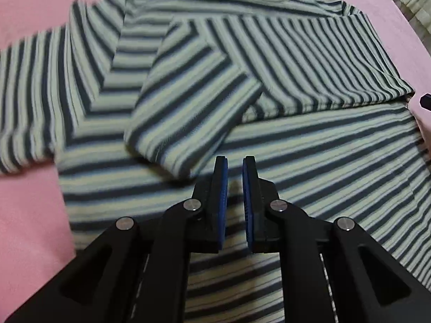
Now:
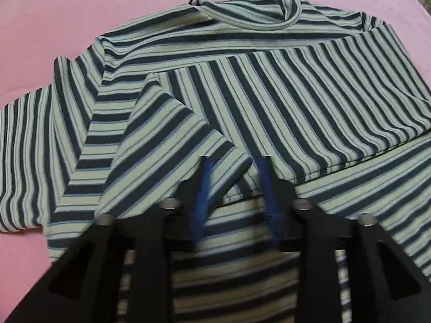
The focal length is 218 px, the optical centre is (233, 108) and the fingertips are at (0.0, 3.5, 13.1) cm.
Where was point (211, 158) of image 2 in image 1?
[232, 83]
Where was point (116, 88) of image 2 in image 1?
[140, 29]
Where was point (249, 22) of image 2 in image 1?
out of view
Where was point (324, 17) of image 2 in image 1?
out of view
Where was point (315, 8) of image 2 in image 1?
out of view
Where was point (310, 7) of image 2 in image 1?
out of view
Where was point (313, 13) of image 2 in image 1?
out of view
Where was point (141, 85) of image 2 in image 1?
[165, 27]
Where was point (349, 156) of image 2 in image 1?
[334, 100]
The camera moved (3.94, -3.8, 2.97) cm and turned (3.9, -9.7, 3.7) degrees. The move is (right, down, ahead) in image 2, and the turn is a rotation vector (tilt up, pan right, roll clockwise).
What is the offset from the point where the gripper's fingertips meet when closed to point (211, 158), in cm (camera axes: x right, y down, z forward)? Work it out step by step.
In image 1: (232, 83)
Lens distortion: small
Without the rotation = (232, 83) rotated by (-3.9, 9.7, -3.7) degrees = (268, 97)
Shift in y = 97 − 158 = -61 px
Pixels from centre = 97 − 108 = -11 px
Depth = (focal length × move down − pixels from centre × move ahead) ÷ shift = (218 × (-3.8) − (-11) × 2.97) ÷ (-61) = (-828.4 − (-32.67)) ÷ (-61) = -795.73 ÷ (-61) = 13.0 cm
Right of the camera = (x − centre x) × depth ÷ focal length = (211 − 233) × 13.0 ÷ 218 = -1.3 cm
Down from the camera = (y − centre y) × depth ÷ focal length = (158 − 108) × 13.0 ÷ 218 = 3.0 cm
From the fingertips = (right, down, depth) − fingertips = (-1.3, 3.0, 13.0) − (0.0, 3.5, 13.1) = (-1.3, -0.5, -0.1) cm
If I closed now, would that point be between the fingertips? yes
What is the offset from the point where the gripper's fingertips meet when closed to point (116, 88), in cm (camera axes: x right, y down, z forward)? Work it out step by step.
In image 1: (140, 29)
Lens distortion: noticeable, but triangulation still works here
Without the rotation = (140, 29) rotated by (-3.9, 9.7, -3.7) degrees = (178, 54)
Shift in x = 178 − 116 = 62 px
Pixels from centre = 178 − 233 = -55 px
Depth = (focal length × move right − pixels from centre × move ahead) ÷ shift = (218 × 3.94 − (-55) × 2.97) ÷ 62 = (858.92 − (-163.35)) ÷ 62 = 1022.27 ÷ 62 = 16.5 cm
Right of the camera ≈ -9.9 cm
Down from the camera ≈ -1.7 cm
From the fingertips = (right, down, depth) − fingertips = (-9.9, -1.7, 16.5) − (0.0, 3.5, 13.1) = (-9.9, -5.2, 3.4) cm
If I closed now, would that point be between the fingertips? no
